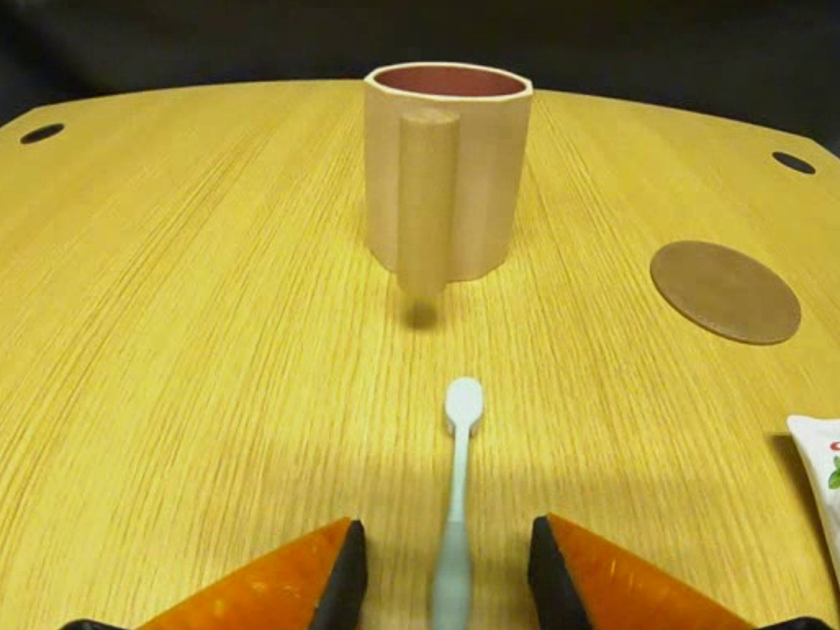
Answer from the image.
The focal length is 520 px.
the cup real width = 6.7 centimetres
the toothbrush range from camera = 13.2 centimetres
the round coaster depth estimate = 25.4 centimetres
